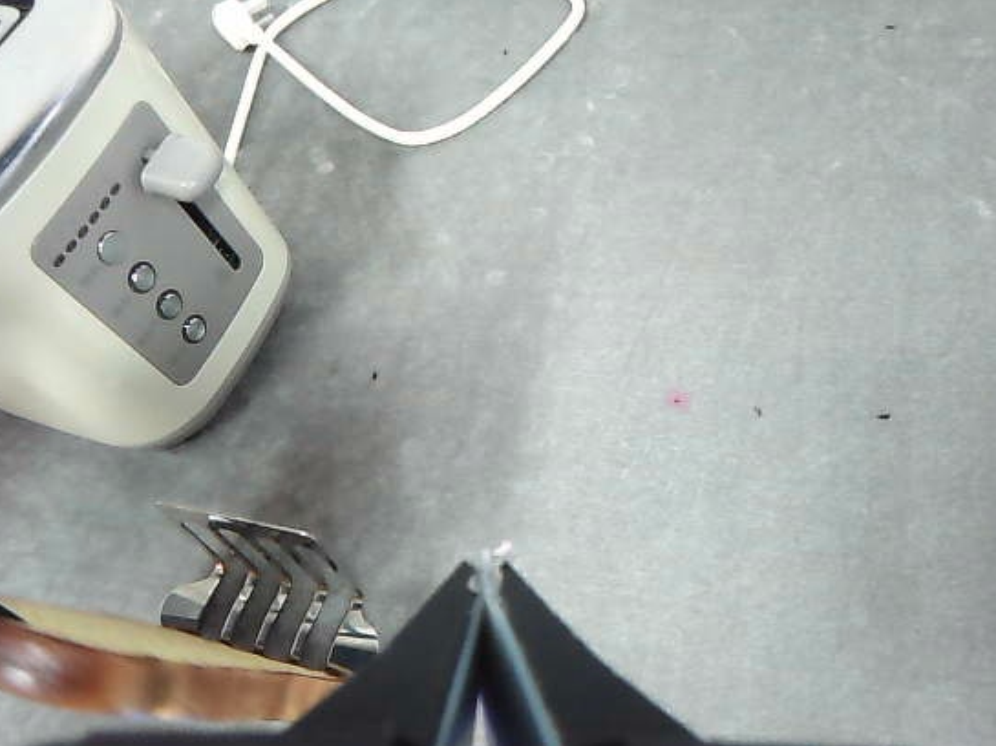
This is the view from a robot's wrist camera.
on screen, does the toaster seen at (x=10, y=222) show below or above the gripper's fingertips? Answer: Above
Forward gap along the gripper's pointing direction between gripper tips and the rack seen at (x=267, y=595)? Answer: 0.222 metres
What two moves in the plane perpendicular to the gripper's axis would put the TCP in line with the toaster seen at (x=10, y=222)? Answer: 0.177 metres left / 0.030 metres up
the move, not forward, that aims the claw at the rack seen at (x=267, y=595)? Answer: 0.110 metres left / 0.149 metres down
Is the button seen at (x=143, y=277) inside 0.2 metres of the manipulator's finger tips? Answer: No
